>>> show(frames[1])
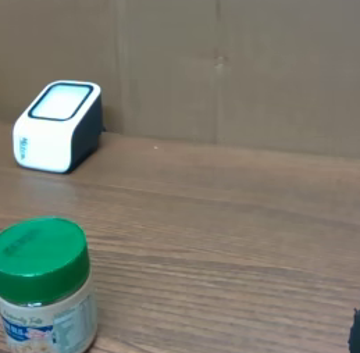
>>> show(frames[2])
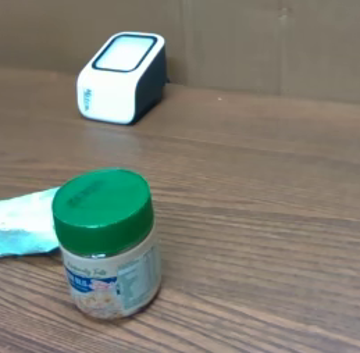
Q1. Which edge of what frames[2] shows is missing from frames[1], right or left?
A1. Left

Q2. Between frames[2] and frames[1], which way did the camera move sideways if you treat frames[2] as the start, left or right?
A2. Right

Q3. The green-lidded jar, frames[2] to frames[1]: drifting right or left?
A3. Left

